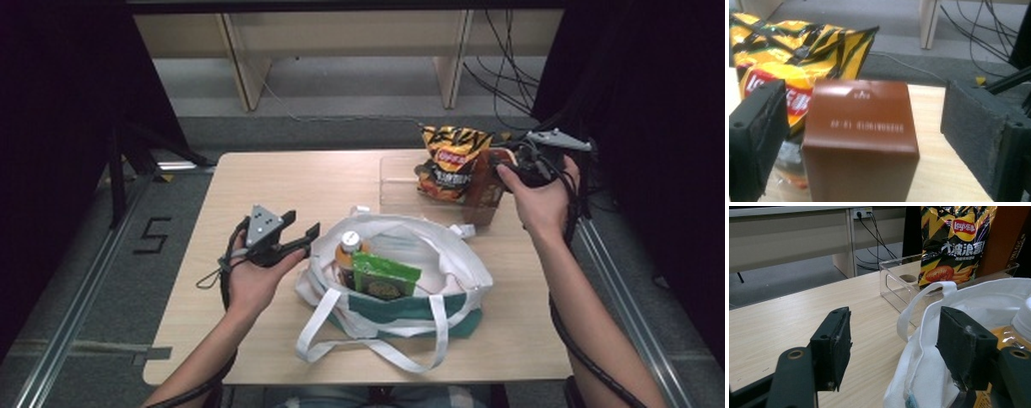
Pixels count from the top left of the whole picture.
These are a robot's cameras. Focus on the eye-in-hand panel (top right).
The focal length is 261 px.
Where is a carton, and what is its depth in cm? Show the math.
Location: (860, 145)
Edge pixels: (803, 151), (918, 151)
Size in pixels = 918 - 803 = 115 px
Physical size: about 5.1 cm
Distance from the camera = focal length * physical size / size in pixels = 261 * 5.1 / 115 = 11.6 cm
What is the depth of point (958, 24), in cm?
178.0
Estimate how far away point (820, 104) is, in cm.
13.2
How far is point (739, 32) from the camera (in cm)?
22.6
